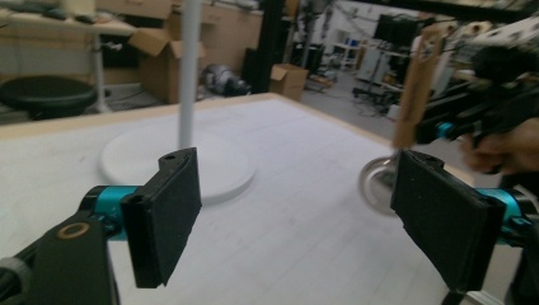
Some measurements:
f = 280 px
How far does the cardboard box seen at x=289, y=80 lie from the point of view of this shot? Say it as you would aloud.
one hundred ten inches
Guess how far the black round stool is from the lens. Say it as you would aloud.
thirty-eight inches
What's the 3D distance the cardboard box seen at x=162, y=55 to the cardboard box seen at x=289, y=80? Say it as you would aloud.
forty-eight inches
